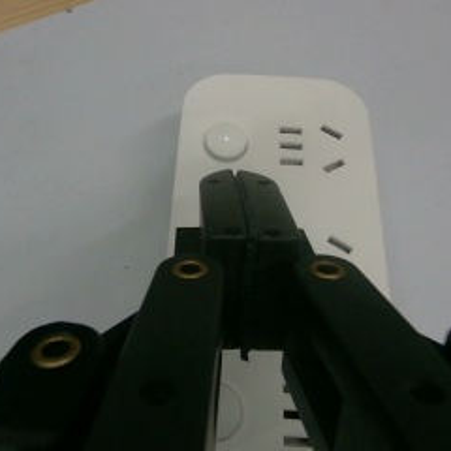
Give your best guess for how wide the round switch button is. (Unit: cm) Reply in plain English. Roughly 1.4 centimetres.
distance camera the round switch button
(Unit: cm) Reply in plain English. About 14.3 centimetres.
